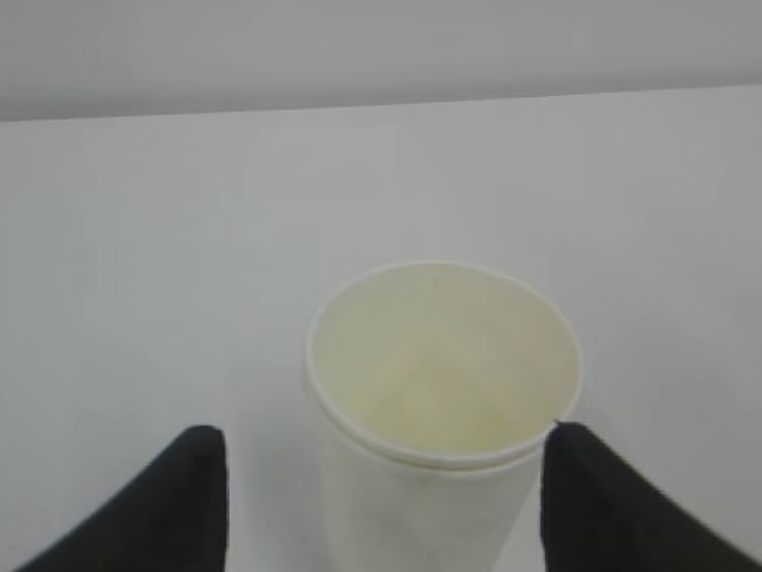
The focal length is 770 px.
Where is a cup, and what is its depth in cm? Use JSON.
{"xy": [442, 366], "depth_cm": 23.0}
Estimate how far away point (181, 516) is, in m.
0.095
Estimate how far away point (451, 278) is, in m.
0.220
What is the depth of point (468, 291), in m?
0.220
